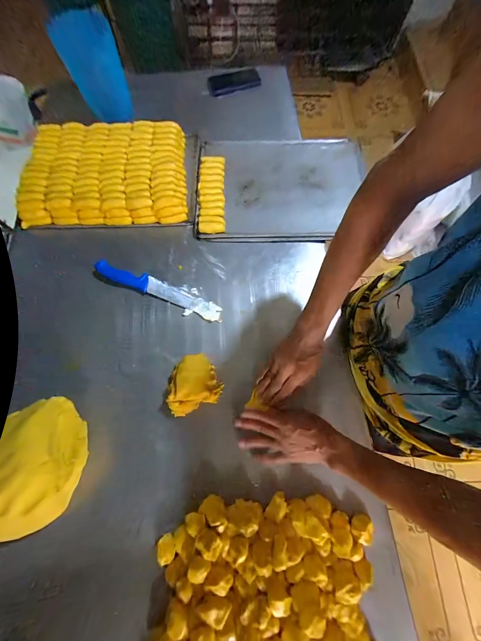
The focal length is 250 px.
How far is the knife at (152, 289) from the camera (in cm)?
56.7
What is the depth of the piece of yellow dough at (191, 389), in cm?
49.6
